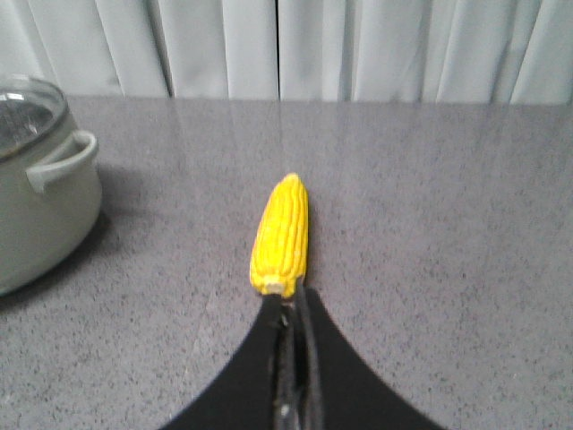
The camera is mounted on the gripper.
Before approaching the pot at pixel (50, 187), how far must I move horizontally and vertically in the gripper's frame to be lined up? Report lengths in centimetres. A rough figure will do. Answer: It's 21 cm left and 5 cm down.
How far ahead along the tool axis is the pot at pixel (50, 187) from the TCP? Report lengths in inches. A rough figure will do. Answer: It's 11 in.
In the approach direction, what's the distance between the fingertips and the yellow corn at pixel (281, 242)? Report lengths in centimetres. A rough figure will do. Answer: Approx. 27 cm.
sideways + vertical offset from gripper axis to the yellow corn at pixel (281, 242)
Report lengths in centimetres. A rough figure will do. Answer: You'd move 1 cm left and 10 cm down.
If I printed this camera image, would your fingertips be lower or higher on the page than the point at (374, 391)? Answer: In the camera image, the fingertips appear higher than the point at (374, 391).
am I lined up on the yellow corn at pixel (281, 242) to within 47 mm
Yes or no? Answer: No.
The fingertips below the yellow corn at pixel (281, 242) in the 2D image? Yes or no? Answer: Yes.
